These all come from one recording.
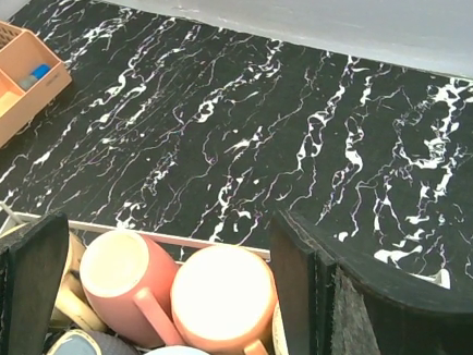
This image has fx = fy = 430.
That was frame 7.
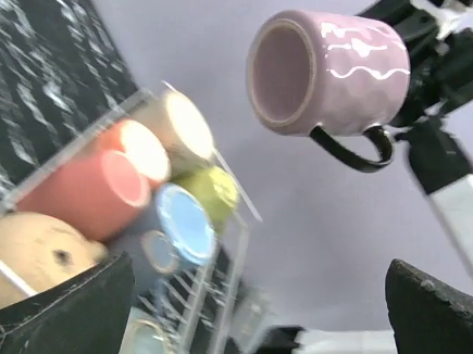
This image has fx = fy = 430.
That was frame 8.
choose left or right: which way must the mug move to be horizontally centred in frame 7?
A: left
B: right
B

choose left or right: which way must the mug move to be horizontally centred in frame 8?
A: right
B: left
B

